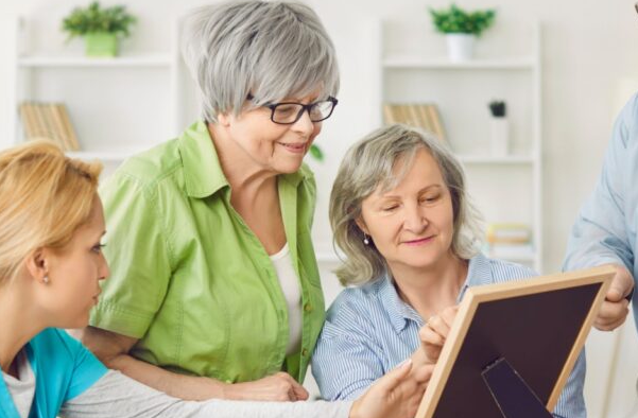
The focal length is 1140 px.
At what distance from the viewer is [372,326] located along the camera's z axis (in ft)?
7.23

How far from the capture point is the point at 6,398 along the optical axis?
169 cm

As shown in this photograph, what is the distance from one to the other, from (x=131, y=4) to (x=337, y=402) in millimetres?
3884

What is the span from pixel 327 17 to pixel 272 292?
3.53 metres

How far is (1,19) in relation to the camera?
5.51 m

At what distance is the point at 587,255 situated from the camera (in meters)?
2.31

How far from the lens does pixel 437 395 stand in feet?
5.53

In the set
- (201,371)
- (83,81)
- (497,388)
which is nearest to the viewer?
(497,388)

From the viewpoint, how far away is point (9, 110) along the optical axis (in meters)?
5.52

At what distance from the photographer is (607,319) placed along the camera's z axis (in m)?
2.13

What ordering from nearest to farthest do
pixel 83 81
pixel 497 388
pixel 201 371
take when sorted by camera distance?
pixel 497 388 → pixel 201 371 → pixel 83 81

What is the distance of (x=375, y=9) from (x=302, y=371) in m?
3.51

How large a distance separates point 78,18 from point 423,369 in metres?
3.87

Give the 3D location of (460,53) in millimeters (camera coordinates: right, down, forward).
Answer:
(668, -735, 5385)

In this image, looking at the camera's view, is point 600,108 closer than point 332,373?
No

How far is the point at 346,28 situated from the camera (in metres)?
5.51

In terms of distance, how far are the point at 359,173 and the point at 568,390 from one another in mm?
582

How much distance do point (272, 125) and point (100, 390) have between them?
1.84 feet

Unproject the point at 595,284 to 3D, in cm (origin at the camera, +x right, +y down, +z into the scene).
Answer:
(43, 12, 176)

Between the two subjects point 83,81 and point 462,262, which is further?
point 83,81

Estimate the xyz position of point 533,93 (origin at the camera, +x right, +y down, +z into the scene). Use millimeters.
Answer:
(1035, -556, 5482)

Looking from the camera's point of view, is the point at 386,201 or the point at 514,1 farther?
the point at 514,1

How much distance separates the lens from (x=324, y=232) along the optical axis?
5.56 metres
